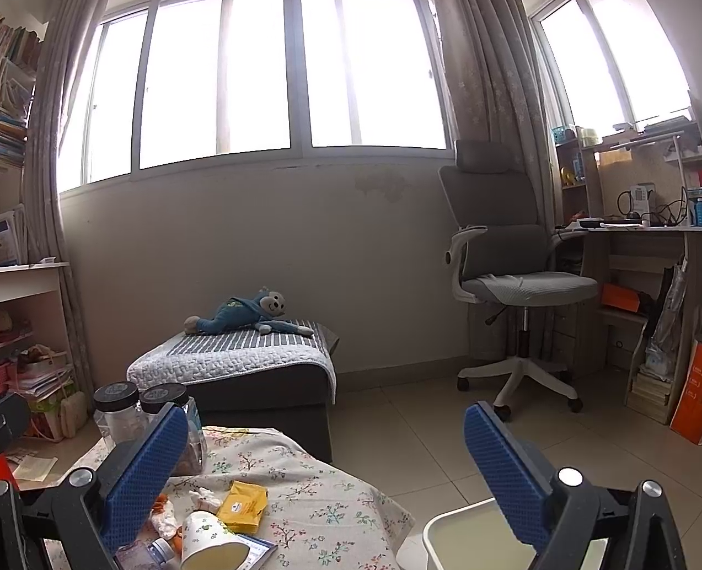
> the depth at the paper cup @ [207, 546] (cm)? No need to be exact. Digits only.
26
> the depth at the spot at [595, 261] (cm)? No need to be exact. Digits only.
132
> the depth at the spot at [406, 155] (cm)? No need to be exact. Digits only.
151
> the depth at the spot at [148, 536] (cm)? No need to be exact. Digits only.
33
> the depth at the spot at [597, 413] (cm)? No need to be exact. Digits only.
99
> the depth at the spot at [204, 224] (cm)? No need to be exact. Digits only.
135
